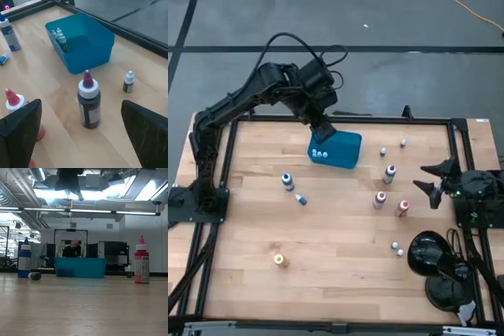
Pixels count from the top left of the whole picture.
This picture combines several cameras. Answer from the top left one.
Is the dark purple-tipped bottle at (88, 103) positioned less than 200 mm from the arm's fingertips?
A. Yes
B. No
A
